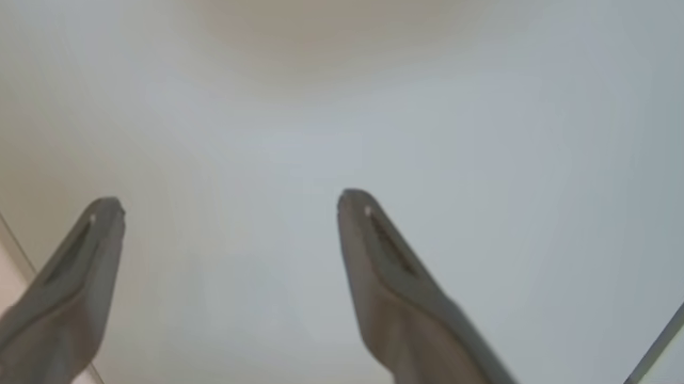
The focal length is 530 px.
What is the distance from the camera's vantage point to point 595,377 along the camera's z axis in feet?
1.570

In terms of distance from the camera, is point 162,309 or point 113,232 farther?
point 162,309

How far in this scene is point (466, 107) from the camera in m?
0.251

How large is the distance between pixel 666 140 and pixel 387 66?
15.2 cm

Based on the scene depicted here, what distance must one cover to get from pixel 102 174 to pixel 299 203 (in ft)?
0.336

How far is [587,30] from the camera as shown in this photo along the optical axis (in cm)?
23.1

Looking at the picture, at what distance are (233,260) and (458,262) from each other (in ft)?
0.443

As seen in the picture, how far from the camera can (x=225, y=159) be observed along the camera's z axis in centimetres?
24.9

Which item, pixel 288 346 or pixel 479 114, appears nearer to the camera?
pixel 479 114

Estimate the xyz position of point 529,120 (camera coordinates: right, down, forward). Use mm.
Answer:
(85, -34, 263)

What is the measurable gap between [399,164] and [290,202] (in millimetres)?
58

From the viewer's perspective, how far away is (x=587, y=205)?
0.316 metres

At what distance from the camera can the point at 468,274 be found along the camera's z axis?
0.349 metres

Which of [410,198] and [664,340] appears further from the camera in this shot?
[664,340]

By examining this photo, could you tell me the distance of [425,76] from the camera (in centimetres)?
23.4

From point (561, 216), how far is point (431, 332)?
26.2 centimetres

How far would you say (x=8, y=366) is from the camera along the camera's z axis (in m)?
0.062

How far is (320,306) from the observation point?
35.2 centimetres

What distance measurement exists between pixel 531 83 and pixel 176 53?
15.6 cm

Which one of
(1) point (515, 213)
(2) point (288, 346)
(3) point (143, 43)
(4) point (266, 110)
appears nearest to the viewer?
(3) point (143, 43)

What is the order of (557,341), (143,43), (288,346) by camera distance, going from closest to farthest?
(143,43)
(288,346)
(557,341)

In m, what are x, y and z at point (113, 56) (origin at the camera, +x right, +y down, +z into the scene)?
(-0.093, -0.055, 0.199)

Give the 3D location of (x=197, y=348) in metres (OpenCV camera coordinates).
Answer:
(-0.103, 0.113, 0.372)
